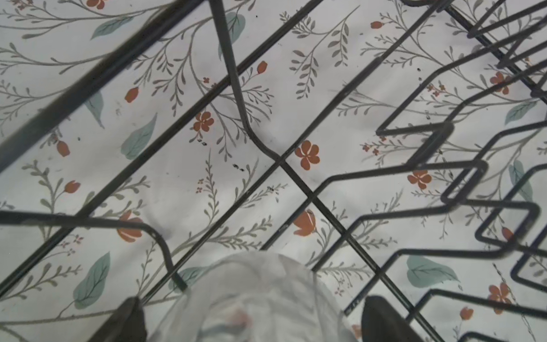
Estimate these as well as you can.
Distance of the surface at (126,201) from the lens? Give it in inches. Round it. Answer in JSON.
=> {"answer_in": 7}
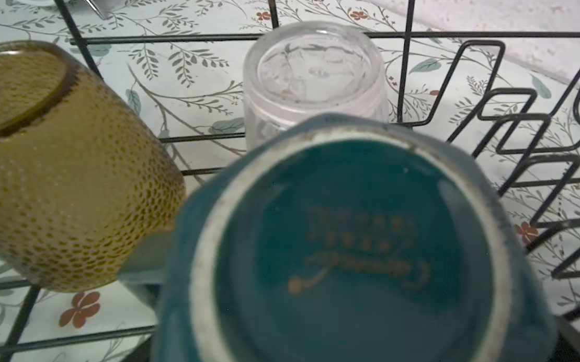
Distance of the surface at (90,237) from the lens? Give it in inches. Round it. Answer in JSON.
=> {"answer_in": 7}
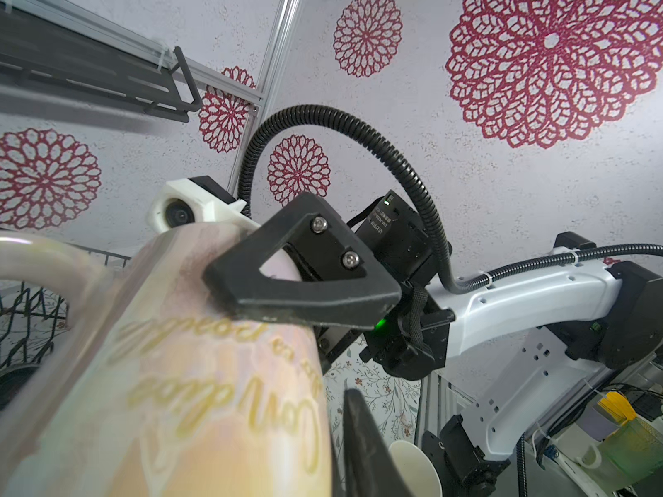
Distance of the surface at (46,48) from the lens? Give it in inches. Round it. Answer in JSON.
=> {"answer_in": 13}
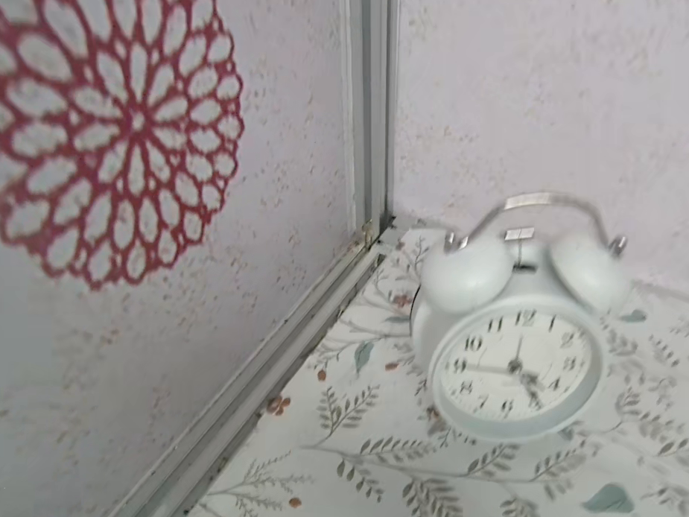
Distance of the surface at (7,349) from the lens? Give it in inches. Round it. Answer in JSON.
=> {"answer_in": 11}
